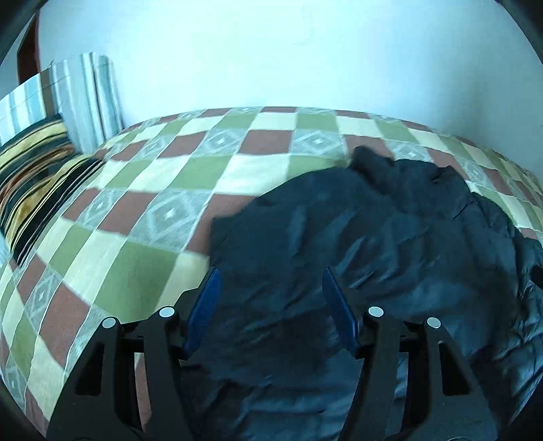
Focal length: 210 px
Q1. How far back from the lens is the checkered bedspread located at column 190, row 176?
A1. 32.0 centimetres

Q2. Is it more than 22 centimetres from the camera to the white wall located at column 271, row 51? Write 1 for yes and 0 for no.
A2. 1

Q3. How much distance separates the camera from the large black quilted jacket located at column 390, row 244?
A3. 17.8 centimetres

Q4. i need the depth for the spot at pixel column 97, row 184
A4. 35.3 centimetres

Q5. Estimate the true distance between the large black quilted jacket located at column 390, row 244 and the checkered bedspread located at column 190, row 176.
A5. 30.1 centimetres

